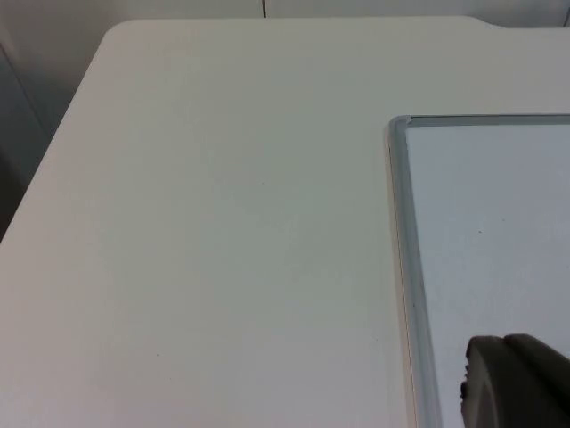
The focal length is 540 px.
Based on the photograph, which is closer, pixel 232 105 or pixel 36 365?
pixel 36 365

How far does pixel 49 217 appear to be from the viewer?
0.509 m

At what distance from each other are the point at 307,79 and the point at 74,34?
357mm

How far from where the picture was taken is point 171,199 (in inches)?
20.49

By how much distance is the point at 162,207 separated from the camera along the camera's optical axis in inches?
20.25

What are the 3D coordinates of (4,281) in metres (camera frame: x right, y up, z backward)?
(-0.237, -0.048, -0.461)

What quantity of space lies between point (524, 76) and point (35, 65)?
2.190 feet

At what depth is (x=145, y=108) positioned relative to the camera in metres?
0.618

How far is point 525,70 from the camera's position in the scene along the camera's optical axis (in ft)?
2.100

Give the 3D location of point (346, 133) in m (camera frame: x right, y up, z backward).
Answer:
(0.062, 0.096, -0.578)

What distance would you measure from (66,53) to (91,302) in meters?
0.491

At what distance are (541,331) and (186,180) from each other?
0.339m

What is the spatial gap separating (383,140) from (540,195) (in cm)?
15.8

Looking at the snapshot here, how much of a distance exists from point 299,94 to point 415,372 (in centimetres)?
35.4

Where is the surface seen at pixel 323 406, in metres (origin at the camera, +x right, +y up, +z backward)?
(0.025, -0.127, -0.383)

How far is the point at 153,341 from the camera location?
0.420m

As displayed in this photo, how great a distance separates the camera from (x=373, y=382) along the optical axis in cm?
39.4

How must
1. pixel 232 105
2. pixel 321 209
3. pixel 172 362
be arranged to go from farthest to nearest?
pixel 232 105 > pixel 321 209 > pixel 172 362

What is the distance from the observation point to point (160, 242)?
485mm

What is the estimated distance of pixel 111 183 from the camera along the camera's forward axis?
53.7 centimetres

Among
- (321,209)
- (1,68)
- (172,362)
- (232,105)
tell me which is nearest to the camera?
(172,362)

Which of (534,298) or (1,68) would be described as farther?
(1,68)
